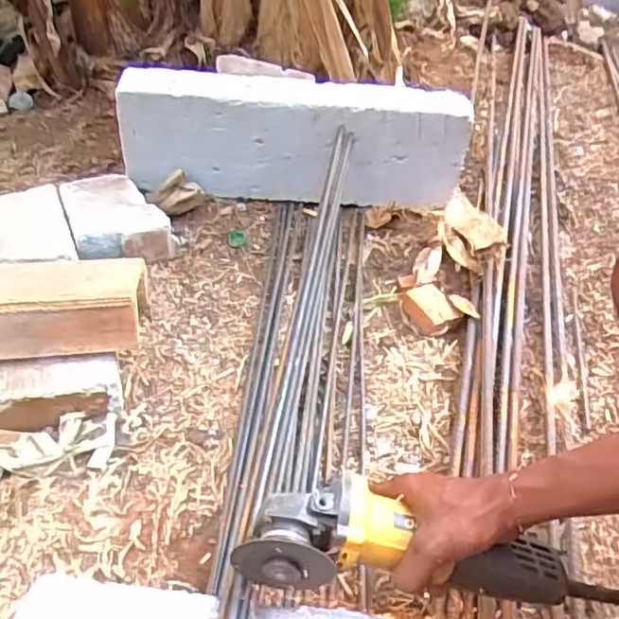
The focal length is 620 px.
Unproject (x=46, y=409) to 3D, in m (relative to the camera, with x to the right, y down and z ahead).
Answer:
(-0.330, 0.125, 0.780)

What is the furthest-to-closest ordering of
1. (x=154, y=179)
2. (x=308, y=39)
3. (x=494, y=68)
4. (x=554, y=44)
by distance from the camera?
(x=554, y=44) → (x=494, y=68) → (x=308, y=39) → (x=154, y=179)

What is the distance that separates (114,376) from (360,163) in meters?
0.587

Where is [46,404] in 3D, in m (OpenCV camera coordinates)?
(-0.328, 0.119, 0.776)

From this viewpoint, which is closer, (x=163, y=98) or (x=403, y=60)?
(x=163, y=98)

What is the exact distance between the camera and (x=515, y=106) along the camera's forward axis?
155.9cm

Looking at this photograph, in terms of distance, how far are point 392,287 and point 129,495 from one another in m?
0.536

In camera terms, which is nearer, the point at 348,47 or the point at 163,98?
the point at 163,98

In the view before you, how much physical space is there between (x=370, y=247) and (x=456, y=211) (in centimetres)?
20.8

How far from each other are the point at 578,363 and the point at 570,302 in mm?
142

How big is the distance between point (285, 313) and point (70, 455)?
384 millimetres

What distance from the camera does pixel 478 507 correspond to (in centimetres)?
49.1

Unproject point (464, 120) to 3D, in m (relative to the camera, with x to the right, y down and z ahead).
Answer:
(0.270, -0.329, 1.082)

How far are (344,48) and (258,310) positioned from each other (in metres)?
0.697

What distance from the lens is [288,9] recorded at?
1341 mm

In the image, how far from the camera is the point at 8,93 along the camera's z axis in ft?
5.019

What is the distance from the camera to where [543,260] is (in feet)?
3.656

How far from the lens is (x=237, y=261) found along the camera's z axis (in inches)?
42.70

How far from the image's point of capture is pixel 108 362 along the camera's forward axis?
31.39 inches

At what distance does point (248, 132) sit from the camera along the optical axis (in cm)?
110.0

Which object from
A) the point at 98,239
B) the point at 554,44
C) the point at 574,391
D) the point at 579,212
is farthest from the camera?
the point at 554,44

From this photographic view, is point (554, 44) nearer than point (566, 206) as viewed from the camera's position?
No

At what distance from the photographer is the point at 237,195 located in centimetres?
119.2
